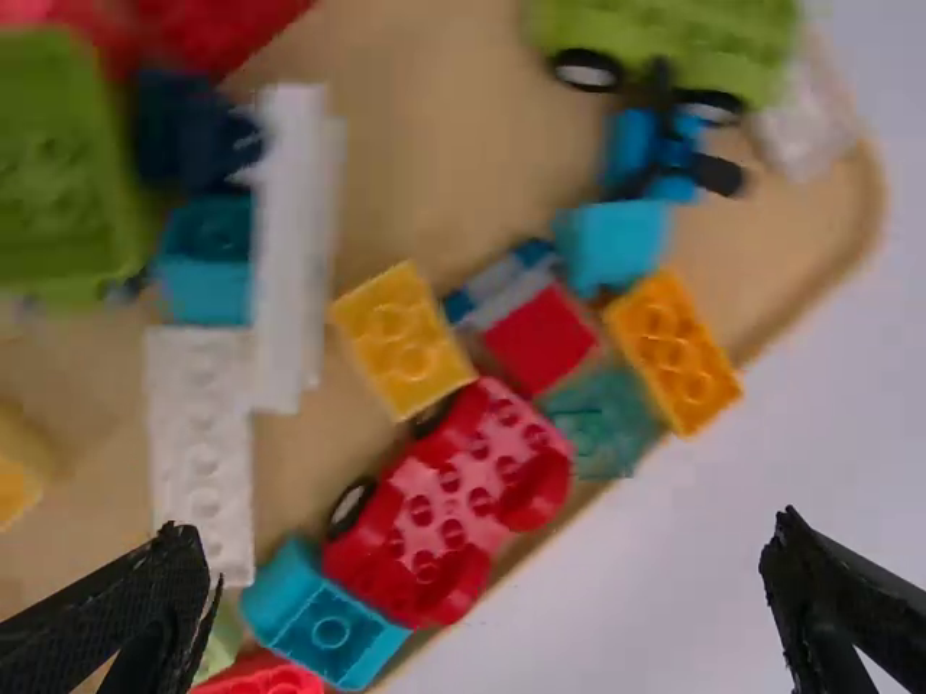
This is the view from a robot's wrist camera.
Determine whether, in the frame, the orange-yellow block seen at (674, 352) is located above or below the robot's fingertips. Above
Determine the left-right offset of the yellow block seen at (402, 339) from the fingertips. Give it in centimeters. Left by 2.6 cm
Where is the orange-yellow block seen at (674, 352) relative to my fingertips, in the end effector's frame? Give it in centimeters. Right by 7.7 cm, then down by 2.4 cm, then forward by 12.8 cm
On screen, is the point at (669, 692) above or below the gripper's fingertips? Below
